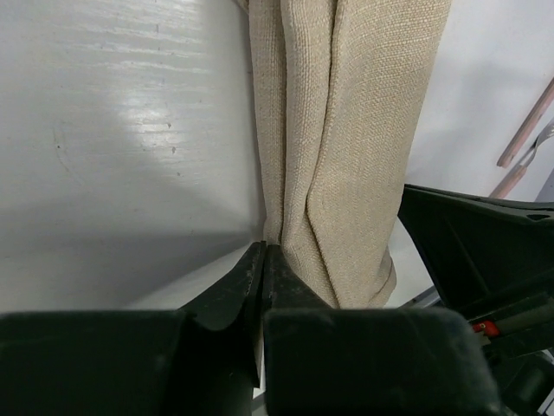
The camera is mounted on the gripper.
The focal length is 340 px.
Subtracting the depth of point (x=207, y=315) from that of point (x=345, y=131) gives 5.9 cm.
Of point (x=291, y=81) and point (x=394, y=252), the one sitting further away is point (x=394, y=252).
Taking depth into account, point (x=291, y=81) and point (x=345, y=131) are 3.5 cm apart.
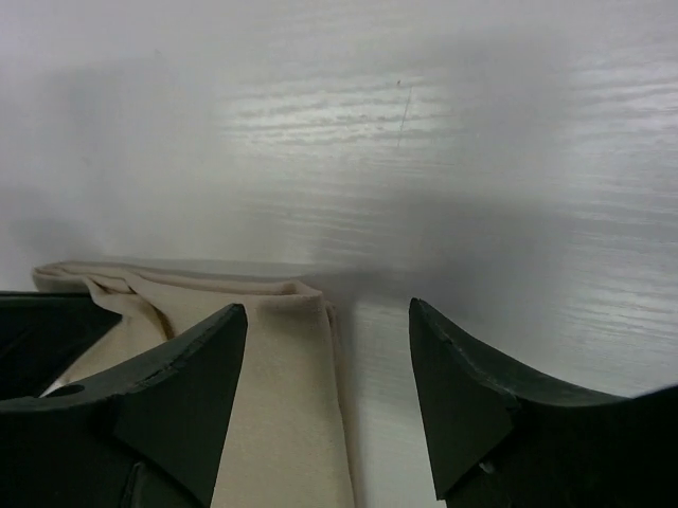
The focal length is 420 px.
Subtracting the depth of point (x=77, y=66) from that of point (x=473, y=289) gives -3.7 cm.
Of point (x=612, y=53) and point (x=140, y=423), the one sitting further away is point (x=612, y=53).
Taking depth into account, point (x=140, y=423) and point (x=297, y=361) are 11.8 cm apart.
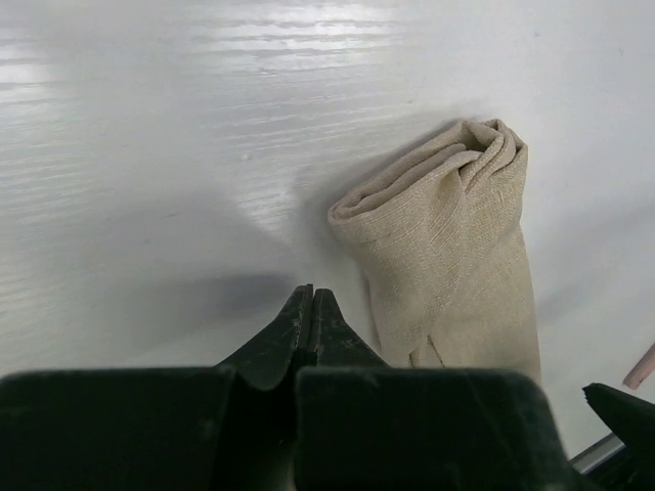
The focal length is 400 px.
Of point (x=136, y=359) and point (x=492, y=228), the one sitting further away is point (x=492, y=228).
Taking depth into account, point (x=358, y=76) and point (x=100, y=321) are 11.9 cm apart.
